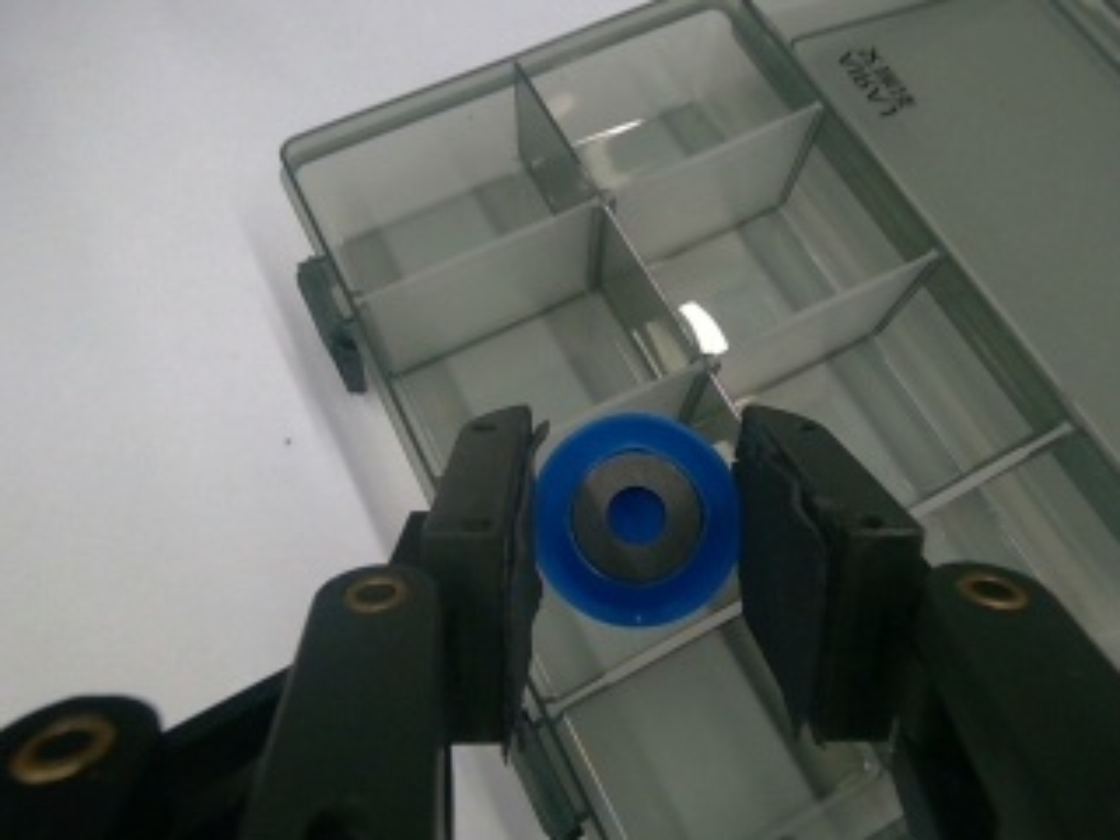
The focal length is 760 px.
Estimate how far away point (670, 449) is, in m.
0.089
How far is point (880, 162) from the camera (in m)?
0.187
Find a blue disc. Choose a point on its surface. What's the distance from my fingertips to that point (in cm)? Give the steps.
Where the fingertips would meet: pixel (629, 464), depth ≈ 11.2 cm
Blue disc: pixel (617, 603), depth ≈ 8.6 cm
Forward = object depth − fingertip depth = 8.6 − 11.2 = -2.6 cm
Right of the fingertips ≈ -0.3 cm
Down from the fingertips ≈ 1.4 cm
Distance = √(forward² + right² + down²) = √((-2.6)² + (-0.3)² + 1.4²) = 3.0 cm
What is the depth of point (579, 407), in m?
0.206
